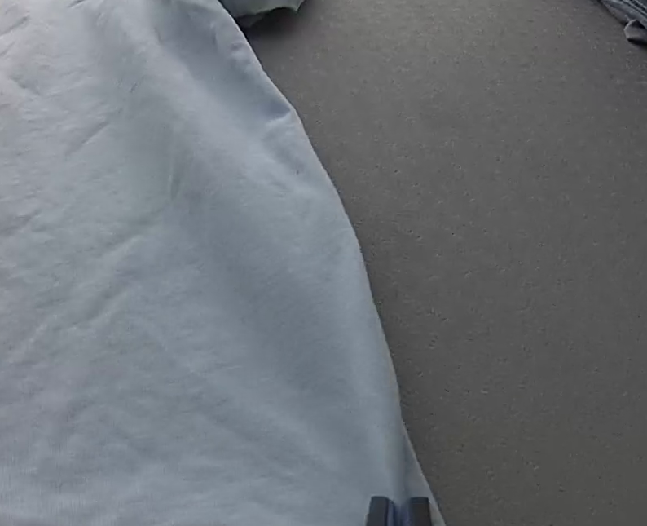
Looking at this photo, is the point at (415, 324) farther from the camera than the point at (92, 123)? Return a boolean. false
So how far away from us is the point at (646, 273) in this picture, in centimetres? ~22 centimeters
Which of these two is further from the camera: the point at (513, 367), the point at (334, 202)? the point at (334, 202)
